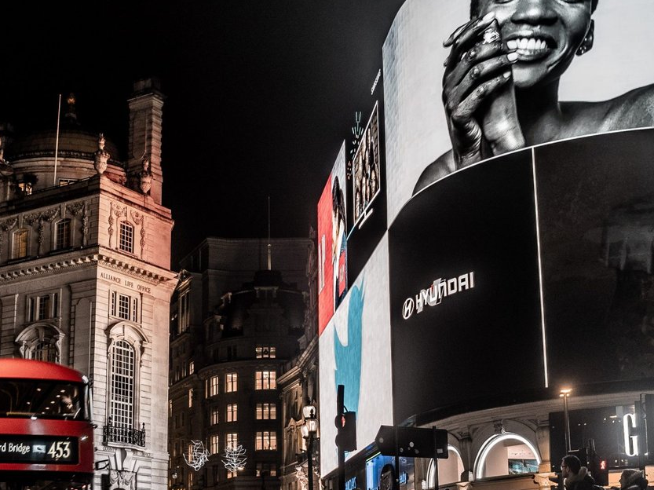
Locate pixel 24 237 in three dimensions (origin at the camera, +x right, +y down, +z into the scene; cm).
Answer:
(-1845, -41, 6504)

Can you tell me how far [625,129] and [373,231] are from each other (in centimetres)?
1318

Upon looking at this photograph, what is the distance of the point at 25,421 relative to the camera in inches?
753

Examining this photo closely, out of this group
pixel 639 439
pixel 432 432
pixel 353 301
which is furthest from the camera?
pixel 353 301

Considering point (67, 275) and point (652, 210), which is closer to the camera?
point (652, 210)

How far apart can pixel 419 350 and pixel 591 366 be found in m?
7.53

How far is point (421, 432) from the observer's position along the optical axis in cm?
1834

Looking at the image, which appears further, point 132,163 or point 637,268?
point 132,163

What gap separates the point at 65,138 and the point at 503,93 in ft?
144

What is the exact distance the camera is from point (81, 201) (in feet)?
206

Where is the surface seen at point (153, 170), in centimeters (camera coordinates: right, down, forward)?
(-1086, -465, 6684)

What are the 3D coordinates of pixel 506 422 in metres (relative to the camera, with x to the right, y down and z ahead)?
(6.19, 6.12, 35.88)

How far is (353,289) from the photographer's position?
157ft

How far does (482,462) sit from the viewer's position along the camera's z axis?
37329mm

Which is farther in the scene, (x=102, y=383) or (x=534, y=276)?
(x=102, y=383)

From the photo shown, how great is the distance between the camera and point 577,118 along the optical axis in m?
35.5

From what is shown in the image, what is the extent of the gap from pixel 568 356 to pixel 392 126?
1342 cm

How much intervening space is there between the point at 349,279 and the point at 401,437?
31221 mm

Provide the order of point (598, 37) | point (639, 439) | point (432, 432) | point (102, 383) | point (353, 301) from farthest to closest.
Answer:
point (102, 383) > point (353, 301) > point (598, 37) > point (639, 439) > point (432, 432)

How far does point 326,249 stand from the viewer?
54.4 m

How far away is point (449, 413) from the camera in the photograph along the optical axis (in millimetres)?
37346

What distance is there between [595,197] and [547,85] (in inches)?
173

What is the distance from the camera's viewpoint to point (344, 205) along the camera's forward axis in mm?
49940
